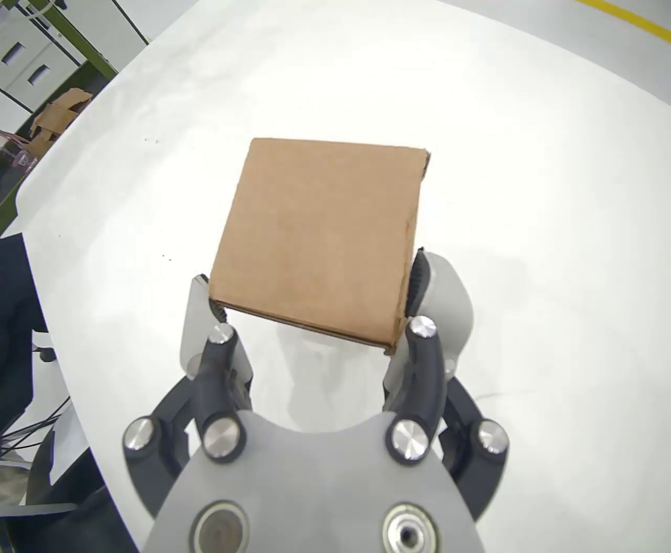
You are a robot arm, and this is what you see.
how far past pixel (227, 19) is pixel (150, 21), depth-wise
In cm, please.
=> Just about 130 centimetres.
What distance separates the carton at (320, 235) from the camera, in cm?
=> Depth: 10 centimetres.
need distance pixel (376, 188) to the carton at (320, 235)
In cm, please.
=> Around 3 centimetres.
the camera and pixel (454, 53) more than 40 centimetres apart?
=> no
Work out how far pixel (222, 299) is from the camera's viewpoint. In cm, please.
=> 10 centimetres from the camera.
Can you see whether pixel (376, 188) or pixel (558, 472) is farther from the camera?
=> Pixel (558, 472), I'd say.
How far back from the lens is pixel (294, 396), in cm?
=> 19 centimetres or so.
